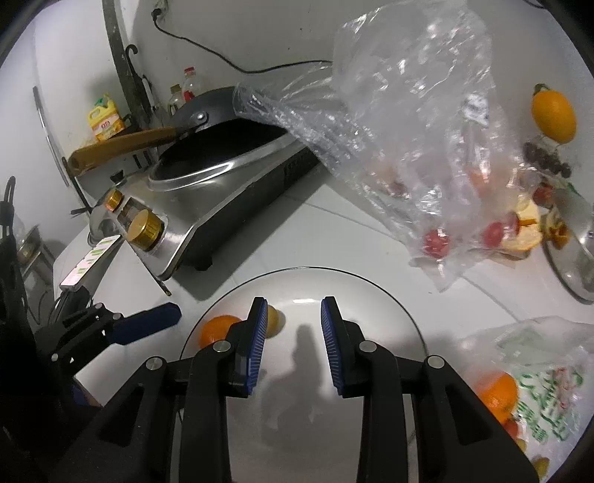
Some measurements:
Question: For this image, determine the depth of the point at [397, 152]. Use meters.
Answer: 0.187 metres

Question: Is the separation between the point at [134, 165] and the camera under 0.41 metres?
Answer: no

Question: Which of the point at [240, 224] and the point at [300, 346] is at the front, depth-wise?
Answer: the point at [300, 346]

Question: Say the depth of the point at [254, 273]. Use meters.
Answer: 0.240 metres

Question: camera to the point at [424, 286] distance pls
Use meters.
Answer: 0.186 metres

